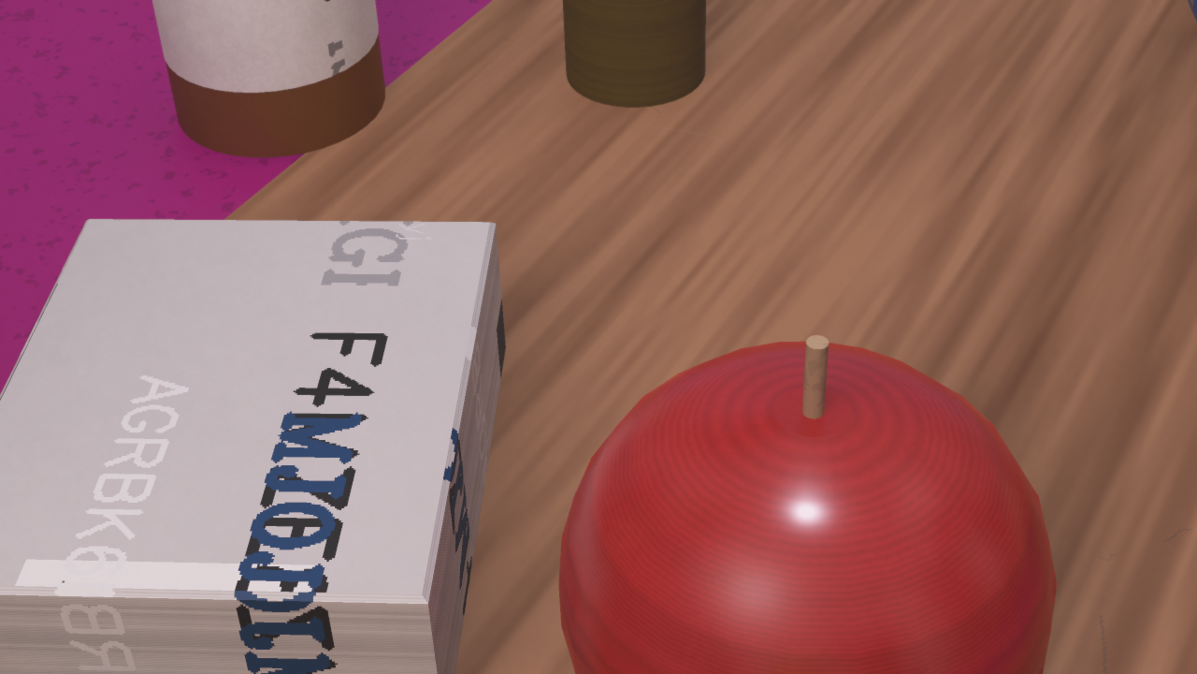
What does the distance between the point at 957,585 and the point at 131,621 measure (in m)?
0.104

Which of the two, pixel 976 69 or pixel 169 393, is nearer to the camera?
pixel 169 393

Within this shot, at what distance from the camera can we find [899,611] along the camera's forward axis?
0.189 meters

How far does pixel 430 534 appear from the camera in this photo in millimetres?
228

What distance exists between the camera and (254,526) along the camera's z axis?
0.230 meters

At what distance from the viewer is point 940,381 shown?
29.0 centimetres

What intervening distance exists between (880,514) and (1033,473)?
3.50 inches

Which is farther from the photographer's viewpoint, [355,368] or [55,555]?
[355,368]

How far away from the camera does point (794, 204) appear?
33.2 cm

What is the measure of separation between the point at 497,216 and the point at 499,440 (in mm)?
63

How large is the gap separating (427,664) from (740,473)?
56 mm

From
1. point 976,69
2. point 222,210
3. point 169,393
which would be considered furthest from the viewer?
point 976,69

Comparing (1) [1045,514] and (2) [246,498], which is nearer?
(2) [246,498]

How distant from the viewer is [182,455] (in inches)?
9.49

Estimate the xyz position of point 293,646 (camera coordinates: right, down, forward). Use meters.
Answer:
(-0.039, 0.040, 0.226)

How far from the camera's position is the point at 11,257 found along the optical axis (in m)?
0.327

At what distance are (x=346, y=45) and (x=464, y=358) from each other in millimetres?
111

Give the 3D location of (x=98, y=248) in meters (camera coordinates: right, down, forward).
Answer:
(-0.079, -0.014, 0.280)

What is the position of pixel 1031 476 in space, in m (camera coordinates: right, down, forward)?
(0.067, 0.022, 0.272)

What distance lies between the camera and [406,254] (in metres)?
0.276

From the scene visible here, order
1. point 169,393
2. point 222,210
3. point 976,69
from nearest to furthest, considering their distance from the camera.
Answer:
1. point 169,393
2. point 222,210
3. point 976,69

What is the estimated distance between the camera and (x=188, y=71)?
0.343 m

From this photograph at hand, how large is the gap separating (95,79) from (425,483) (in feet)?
0.597
